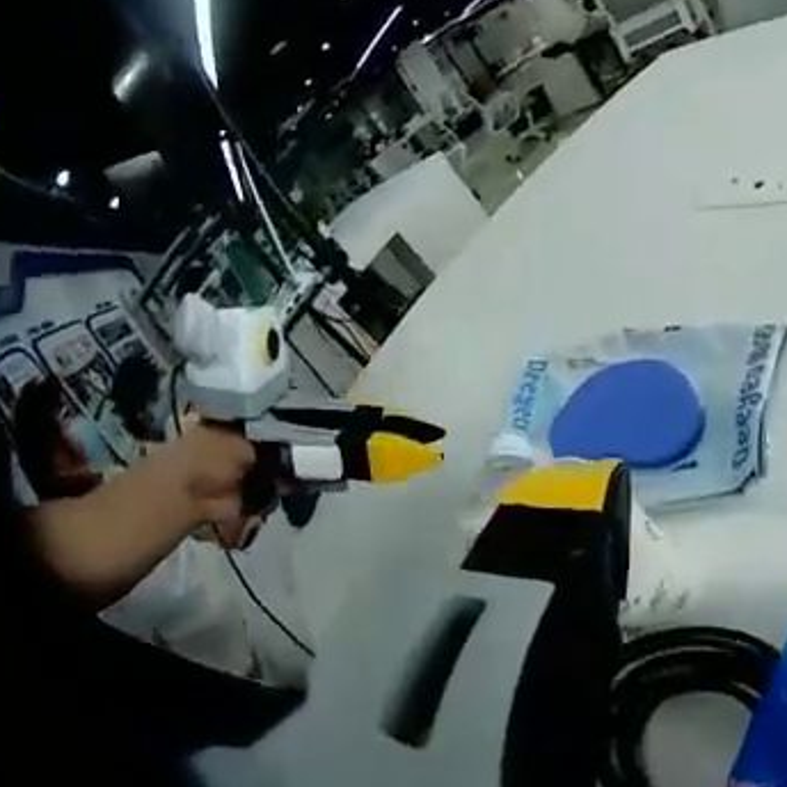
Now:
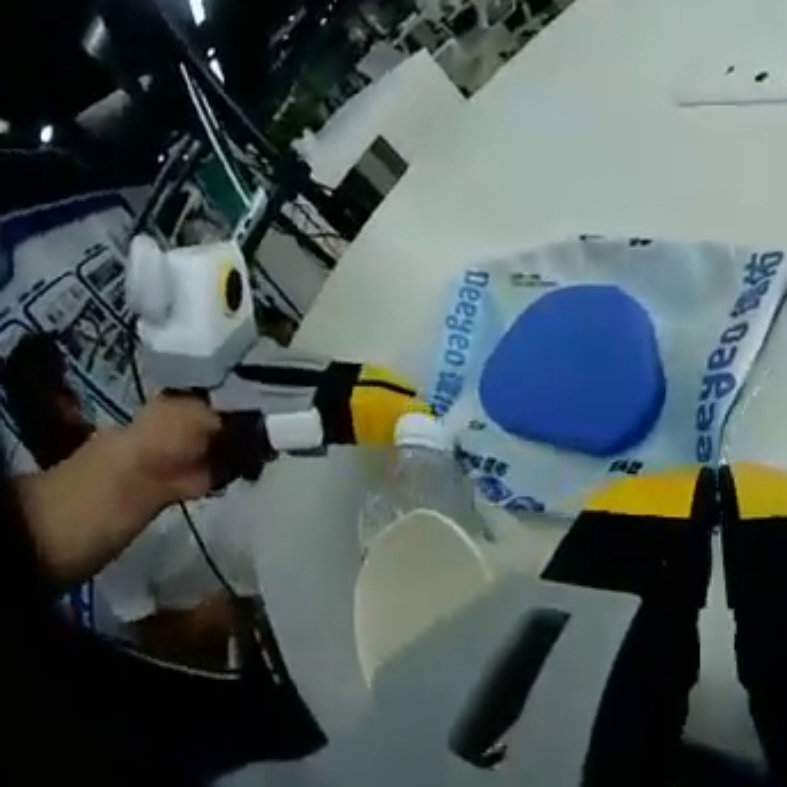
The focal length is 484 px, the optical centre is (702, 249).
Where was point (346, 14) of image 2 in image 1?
[351, 111]
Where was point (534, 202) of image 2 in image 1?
[577, 291]
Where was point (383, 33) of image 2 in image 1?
[387, 132]
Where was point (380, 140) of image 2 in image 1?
[398, 237]
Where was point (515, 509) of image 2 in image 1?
hidden
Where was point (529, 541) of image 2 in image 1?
hidden
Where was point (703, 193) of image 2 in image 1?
[719, 278]
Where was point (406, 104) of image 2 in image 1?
[424, 204]
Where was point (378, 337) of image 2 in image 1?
[436, 404]
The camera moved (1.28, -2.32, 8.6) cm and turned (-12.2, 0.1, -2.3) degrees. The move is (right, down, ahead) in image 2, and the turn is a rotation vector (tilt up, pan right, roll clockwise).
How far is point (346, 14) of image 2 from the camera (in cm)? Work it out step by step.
Match in image 1: (351, 111)
Lens distortion: too large to triangulate
Depth by eye ≈ 381.0 cm
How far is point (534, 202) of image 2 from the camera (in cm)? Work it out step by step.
Match in image 1: (577, 291)
Lens distortion: too large to triangulate
Depth by eye ≈ 36.0 cm
